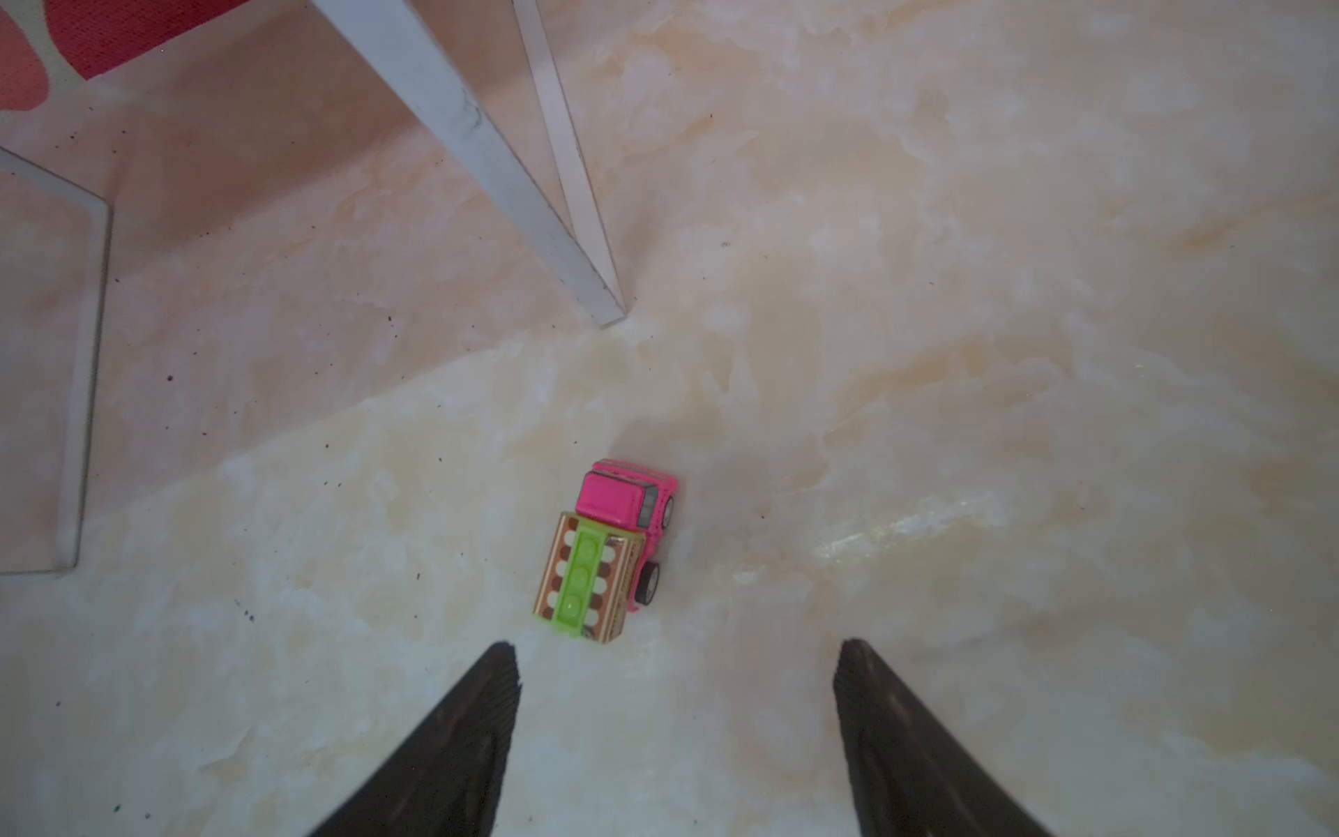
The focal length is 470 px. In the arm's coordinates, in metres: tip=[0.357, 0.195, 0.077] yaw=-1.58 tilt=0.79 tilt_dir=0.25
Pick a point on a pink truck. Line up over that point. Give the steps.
Pink truck: pixel (612, 552)
Where the gripper would land: (719, 618)
Error right in the picture ≈ -0.025 m
Error up in the picture ≈ 0.021 m
Picture right, in the arm's axes = (cos(yaw), sin(yaw)) = (cos(-1.58), sin(-1.58)) = (-0.009, -1.000)
Picture up, in the arm's axes = (-sin(yaw), cos(yaw)) = (1.000, -0.009)
Move = error right × picture right + error up × picture up = -0.025 × (-0.009, -1.000) + 0.021 × (1.000, -0.009) = (0.021, 0.025) m
Target = tip + move = (0.357, 0.195) + (0.021, 0.025) = (0.378, 0.220) m
Length of the move = √(0.021² + 0.025²) = 0.033 m
Lined up already (within 0.02 m)? 0.033 ≥ 0.02, so no
